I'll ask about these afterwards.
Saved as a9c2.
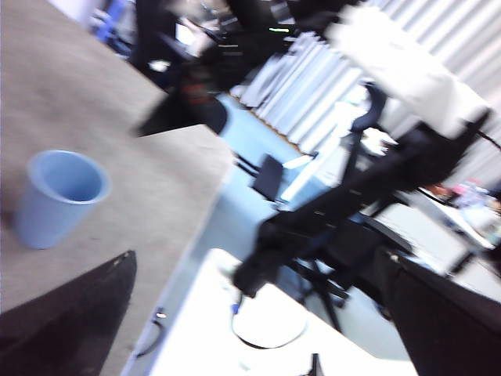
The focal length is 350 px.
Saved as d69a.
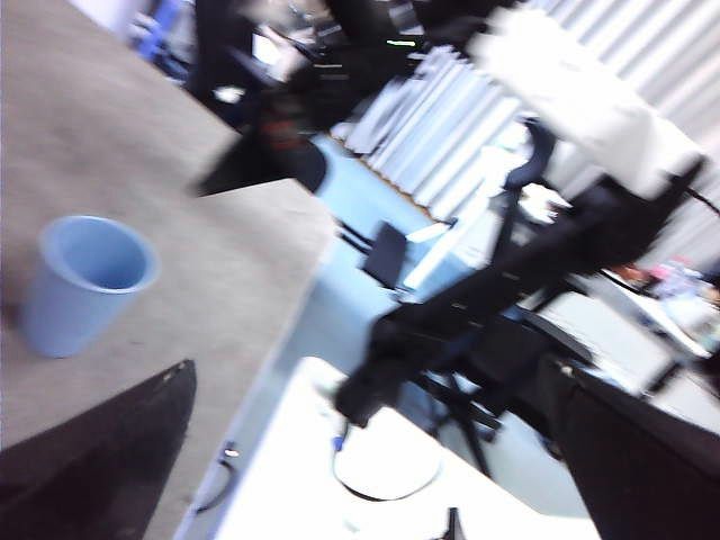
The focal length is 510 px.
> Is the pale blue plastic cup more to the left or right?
left
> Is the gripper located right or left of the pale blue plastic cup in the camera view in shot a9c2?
right
